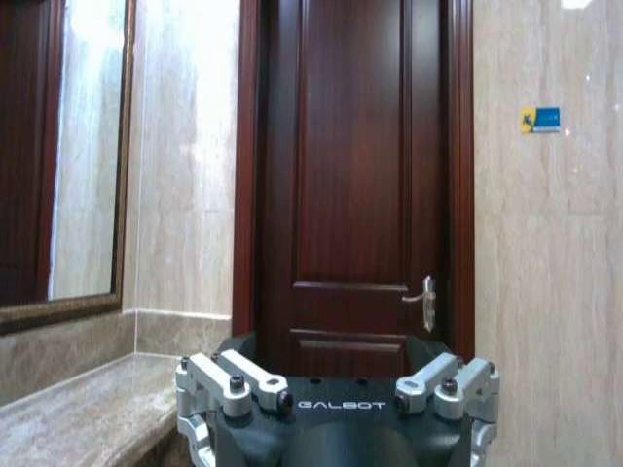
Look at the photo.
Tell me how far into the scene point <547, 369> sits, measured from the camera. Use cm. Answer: approx. 100.2 cm
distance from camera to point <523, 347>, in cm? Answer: approx. 101.4 cm
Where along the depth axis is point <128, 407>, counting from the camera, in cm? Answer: approx. 75.4 cm
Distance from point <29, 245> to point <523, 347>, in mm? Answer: approx. 1404 mm
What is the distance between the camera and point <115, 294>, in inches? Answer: approx. 41.1 in
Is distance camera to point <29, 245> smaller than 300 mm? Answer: no
